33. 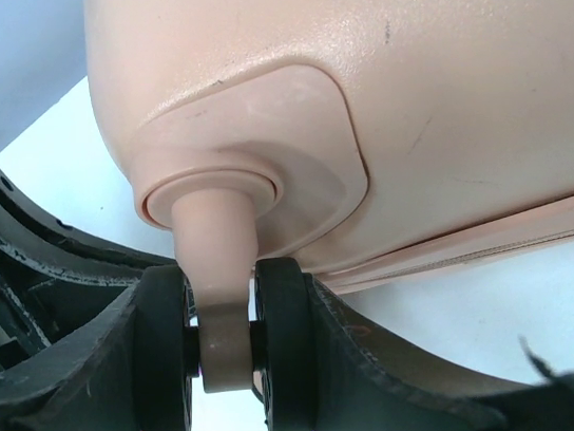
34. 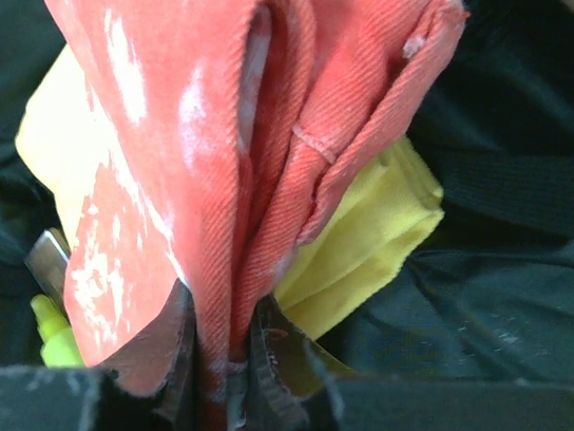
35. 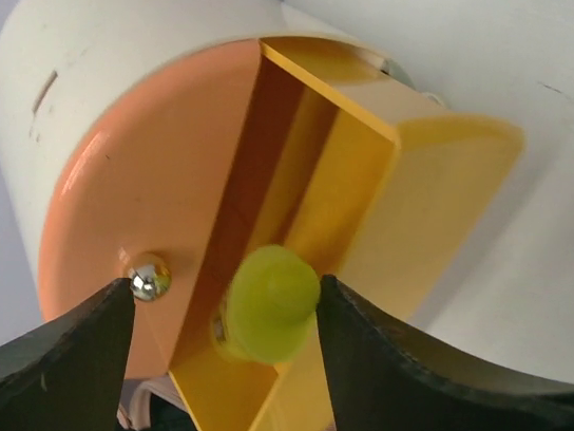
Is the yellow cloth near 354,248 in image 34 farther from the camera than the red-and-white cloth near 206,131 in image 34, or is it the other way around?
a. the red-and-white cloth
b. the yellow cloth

b

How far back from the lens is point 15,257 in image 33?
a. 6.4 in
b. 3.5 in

a

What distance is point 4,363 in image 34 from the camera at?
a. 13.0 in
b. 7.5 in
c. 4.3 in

a

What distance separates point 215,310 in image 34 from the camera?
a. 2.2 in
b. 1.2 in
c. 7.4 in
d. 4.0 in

d

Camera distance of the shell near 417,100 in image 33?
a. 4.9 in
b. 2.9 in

a

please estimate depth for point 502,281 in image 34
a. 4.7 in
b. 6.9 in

b

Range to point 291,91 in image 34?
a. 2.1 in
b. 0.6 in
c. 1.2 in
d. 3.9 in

d

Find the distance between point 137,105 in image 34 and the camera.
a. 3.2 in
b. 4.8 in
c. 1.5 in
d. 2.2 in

b

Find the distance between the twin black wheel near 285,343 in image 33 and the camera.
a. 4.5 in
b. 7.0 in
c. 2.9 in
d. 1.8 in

a

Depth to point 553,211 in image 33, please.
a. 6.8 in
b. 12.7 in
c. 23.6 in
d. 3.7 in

a

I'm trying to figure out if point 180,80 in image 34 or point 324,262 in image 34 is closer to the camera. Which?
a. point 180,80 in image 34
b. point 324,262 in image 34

a

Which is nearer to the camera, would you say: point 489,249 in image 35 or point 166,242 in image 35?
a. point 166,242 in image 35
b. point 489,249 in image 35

a

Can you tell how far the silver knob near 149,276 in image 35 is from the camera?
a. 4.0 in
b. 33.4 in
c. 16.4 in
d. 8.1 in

d

